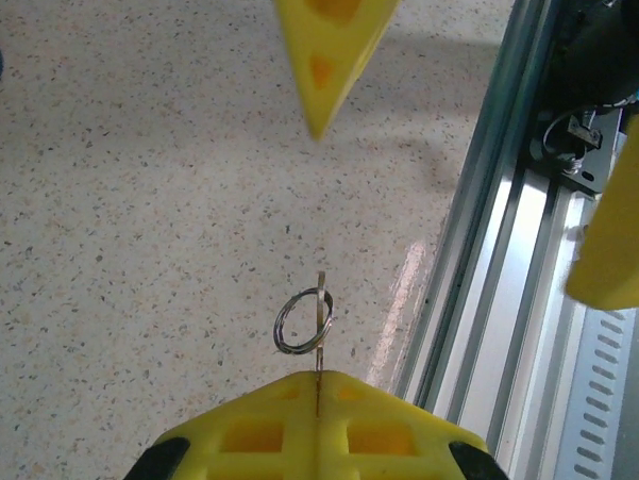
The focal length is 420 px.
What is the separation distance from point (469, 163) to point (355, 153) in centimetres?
8.7

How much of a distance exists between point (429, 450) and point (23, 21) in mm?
330

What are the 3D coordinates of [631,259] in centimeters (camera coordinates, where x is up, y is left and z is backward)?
(-0.4, -6.8, -9.0)

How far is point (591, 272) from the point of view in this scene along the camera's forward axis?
9.8cm

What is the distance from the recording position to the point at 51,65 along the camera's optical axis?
254mm

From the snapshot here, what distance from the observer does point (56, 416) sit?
0.21 meters

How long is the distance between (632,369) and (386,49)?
0.956ft

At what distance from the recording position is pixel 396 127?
299 mm

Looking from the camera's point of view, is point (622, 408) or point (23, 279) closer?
point (23, 279)

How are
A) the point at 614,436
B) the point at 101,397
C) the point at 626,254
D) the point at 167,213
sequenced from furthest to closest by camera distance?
the point at 614,436 > the point at 167,213 > the point at 101,397 > the point at 626,254

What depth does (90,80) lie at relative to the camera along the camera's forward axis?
25.7cm

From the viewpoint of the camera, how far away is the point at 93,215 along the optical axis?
23.8 cm

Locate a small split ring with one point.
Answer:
[304,324]

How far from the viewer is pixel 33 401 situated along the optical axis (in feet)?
0.68

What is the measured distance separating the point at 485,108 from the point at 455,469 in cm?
31.6

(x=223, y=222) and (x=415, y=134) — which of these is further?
(x=415, y=134)

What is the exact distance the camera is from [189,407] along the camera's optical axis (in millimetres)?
224

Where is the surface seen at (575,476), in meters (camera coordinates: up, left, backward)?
(-0.150, -0.163, -0.262)
